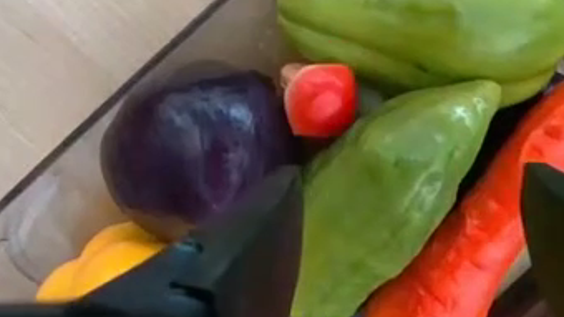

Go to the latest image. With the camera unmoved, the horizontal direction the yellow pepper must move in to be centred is right.
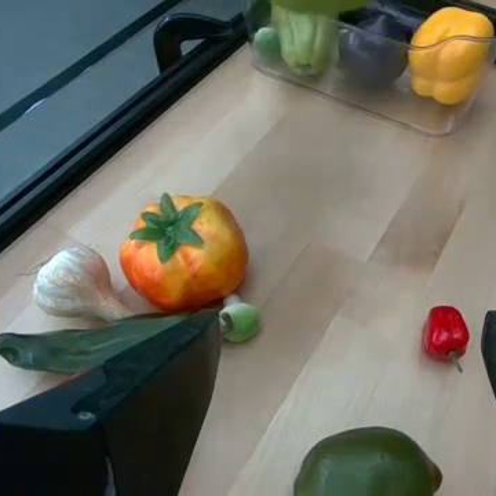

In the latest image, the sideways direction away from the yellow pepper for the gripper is left.
